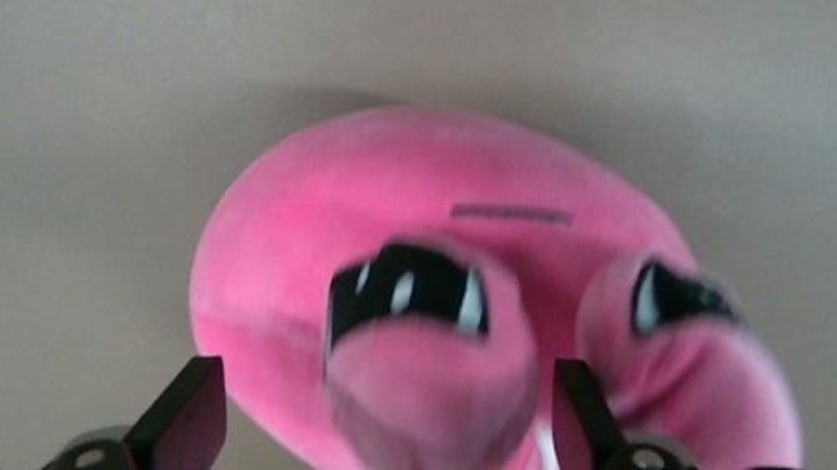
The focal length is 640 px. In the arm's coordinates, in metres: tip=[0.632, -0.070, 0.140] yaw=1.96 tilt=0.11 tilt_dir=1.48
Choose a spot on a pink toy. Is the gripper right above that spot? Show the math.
Pink toy: pixel (398, 270)
Where the gripper would land: (387, 402)
Error right in the image ~ 0.005 m
Error up in the image ~ 0.029 m
Image right, in the arm's axes = (cos(yaw), sin(yaw)) = (cos(1.96), sin(1.96)) = (-0.379, 0.925)
Image up, in the arm's axes = (-sin(yaw), cos(yaw)) = (-0.925, -0.379)
Move = error right * image right + error up * image up = 0.005 * (-0.379, 0.925) + 0.029 * (-0.925, -0.379) = (-0.029, -0.006) m
Goal = tip + move = (0.632, -0.070) + (-0.029, -0.006) = (0.603, -0.076) m
Length of the move = sqrt((-0.029)**2 + (-0.006)**2) = 0.030 m
Lined up (within 0.02 m)? 0.030 >= 0.02, so no
